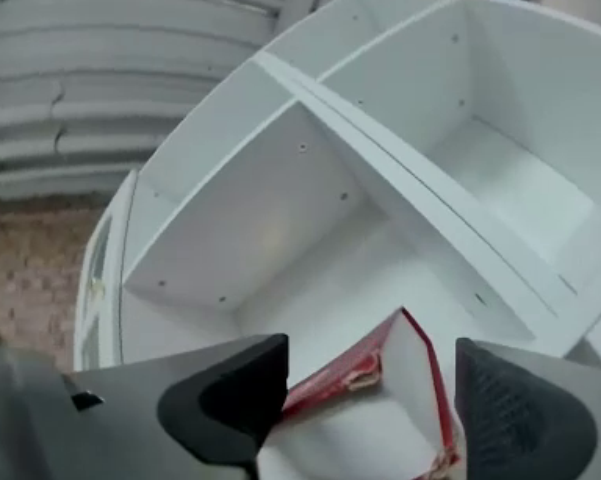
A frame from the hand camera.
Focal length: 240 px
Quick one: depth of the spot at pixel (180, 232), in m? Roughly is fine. approximately 0.35 metres
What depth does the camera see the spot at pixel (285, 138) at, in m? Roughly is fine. approximately 0.30 metres
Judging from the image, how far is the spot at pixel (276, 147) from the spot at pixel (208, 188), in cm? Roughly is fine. approximately 10 centimetres
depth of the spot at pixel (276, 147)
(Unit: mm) approximately 304 millimetres
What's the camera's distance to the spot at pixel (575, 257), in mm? approximately 203 millimetres
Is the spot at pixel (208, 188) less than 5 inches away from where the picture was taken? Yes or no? no
